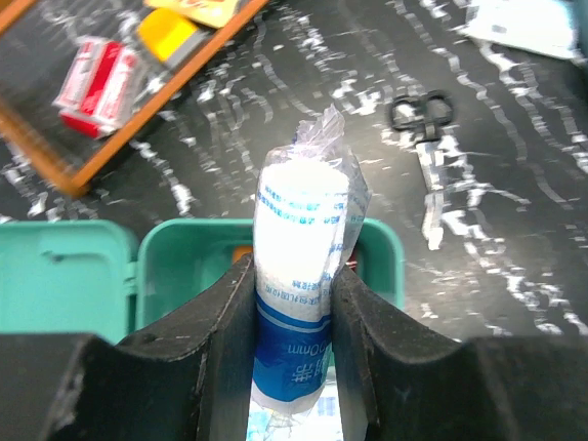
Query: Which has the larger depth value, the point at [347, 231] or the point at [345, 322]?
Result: That would be the point at [347, 231].
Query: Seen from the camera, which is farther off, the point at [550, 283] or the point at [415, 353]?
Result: Probably the point at [550, 283].
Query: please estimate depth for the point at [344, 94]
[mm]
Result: Close to 374 mm.
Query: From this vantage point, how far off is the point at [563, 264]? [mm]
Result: Approximately 354 mm.
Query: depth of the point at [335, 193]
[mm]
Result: 116 mm or so.
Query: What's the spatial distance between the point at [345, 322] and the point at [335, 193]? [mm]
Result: ~42 mm
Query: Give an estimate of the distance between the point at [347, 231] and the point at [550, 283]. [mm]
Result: Somewhere around 315 mm.
